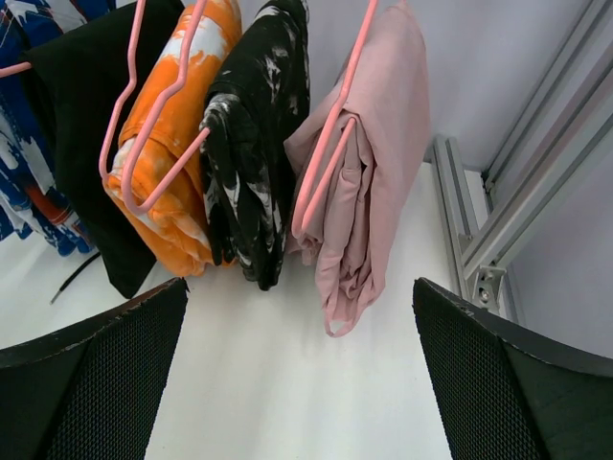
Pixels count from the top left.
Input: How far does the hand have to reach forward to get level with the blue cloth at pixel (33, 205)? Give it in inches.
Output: 7.7
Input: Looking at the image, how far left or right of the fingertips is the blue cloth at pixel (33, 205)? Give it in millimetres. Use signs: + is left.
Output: 286
